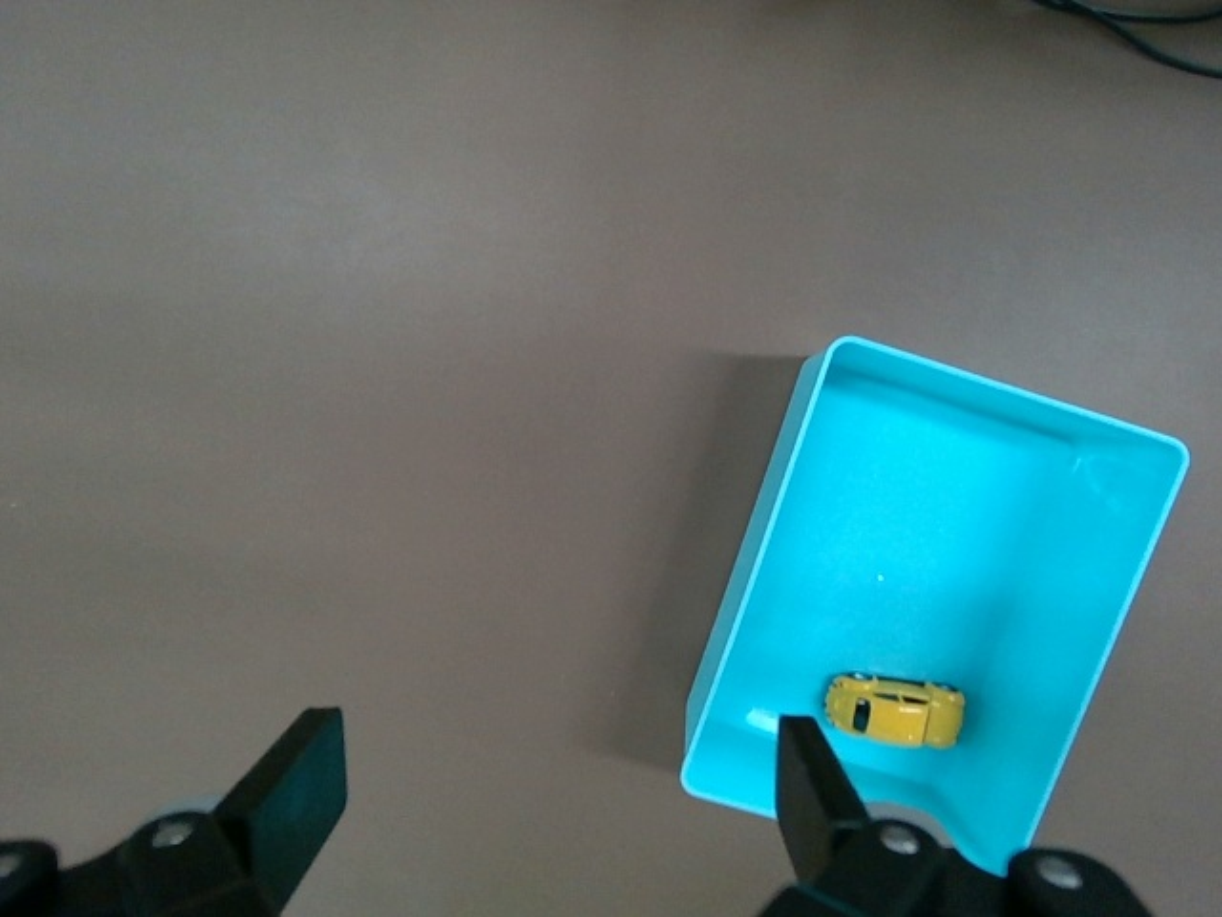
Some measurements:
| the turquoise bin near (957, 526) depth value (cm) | 57 |
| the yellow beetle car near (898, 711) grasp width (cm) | 5 |
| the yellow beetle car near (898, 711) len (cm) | 10 |
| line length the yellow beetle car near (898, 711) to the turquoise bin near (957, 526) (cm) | 15 |
